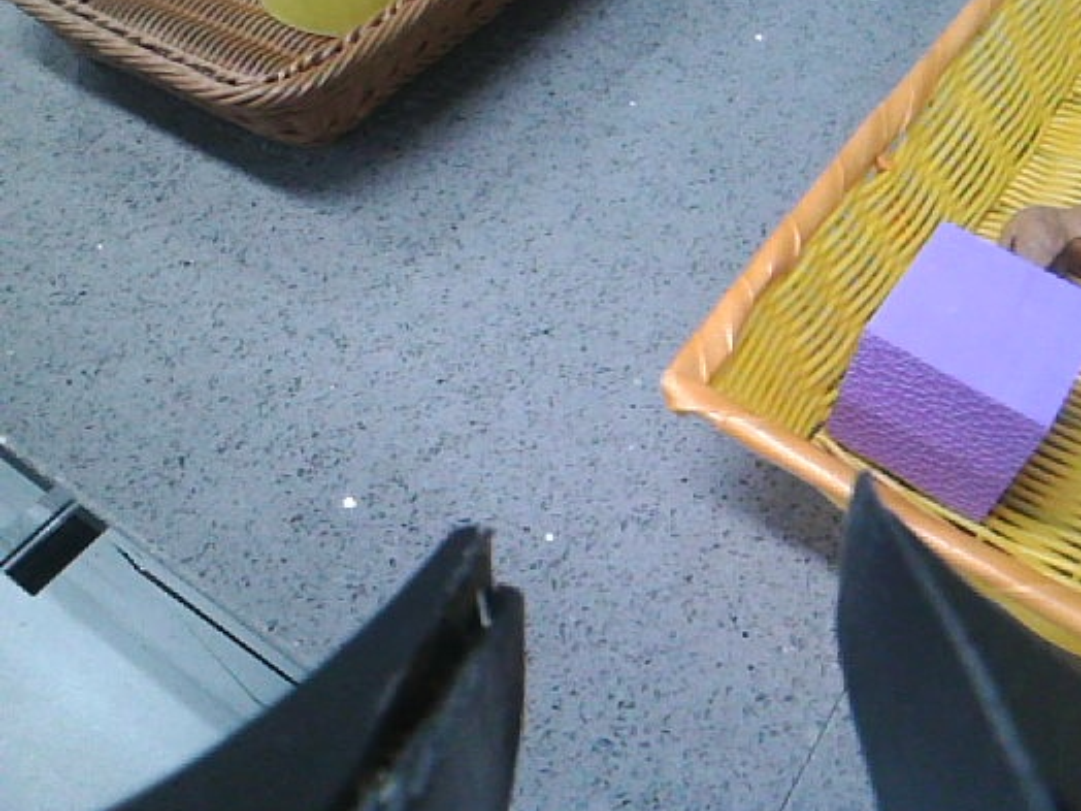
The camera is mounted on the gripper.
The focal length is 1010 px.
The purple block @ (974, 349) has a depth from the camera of 30.7 centimeters.
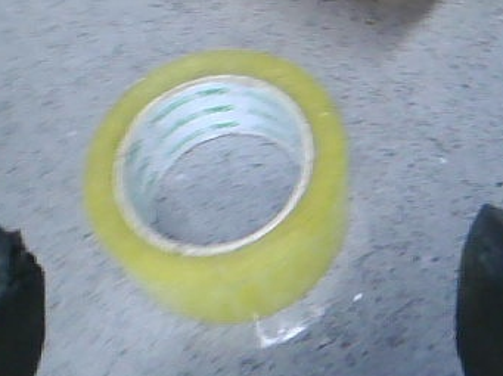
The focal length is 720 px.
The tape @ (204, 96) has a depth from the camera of 32.9 centimeters.
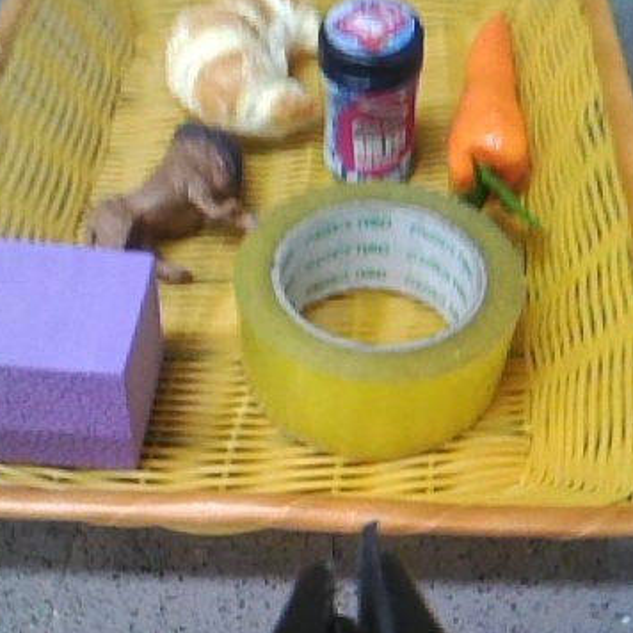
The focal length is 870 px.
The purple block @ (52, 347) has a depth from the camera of 29.1 centimeters.
